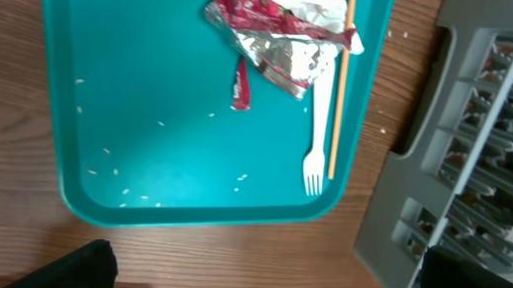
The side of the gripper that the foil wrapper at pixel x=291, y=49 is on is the right.
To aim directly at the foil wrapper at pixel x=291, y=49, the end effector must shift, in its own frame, up.
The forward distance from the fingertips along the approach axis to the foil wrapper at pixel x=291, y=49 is 23.1 centimetres.
